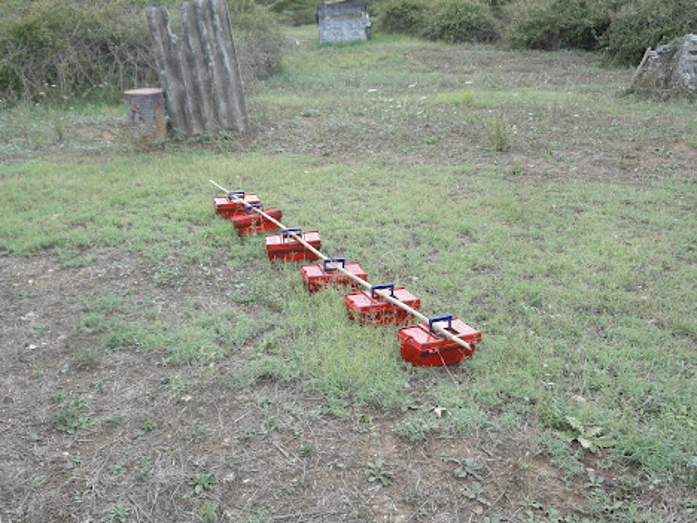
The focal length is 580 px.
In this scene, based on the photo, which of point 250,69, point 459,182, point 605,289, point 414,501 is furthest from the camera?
point 250,69

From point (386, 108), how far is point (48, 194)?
5357 millimetres

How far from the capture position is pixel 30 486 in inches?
86.9

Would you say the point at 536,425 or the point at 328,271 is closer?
the point at 536,425

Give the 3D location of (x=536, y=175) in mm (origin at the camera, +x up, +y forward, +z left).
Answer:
(923, 6190, -1992)

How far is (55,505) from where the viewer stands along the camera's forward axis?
6.98 ft

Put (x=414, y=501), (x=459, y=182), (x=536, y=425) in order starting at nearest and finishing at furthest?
(x=414, y=501) < (x=536, y=425) < (x=459, y=182)

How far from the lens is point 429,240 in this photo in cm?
458

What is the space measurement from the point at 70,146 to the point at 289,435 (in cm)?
636

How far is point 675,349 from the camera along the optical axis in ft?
10.4

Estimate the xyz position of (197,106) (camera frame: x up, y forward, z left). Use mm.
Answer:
(2078, 7564, 2028)

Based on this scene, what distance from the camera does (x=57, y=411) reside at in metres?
2.63

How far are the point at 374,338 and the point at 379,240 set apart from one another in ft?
4.88

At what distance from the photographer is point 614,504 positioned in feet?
7.29

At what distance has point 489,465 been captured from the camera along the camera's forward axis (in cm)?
241

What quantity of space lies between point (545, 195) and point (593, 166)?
4.26ft

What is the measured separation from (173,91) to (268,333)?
522 centimetres

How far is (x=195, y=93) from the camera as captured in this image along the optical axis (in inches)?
296

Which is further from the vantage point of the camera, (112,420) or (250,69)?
(250,69)

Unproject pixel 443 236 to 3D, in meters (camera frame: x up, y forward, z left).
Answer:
(0.21, 4.62, -0.75)

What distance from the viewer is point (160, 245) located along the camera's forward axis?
14.7 ft

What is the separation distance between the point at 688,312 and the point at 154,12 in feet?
21.9
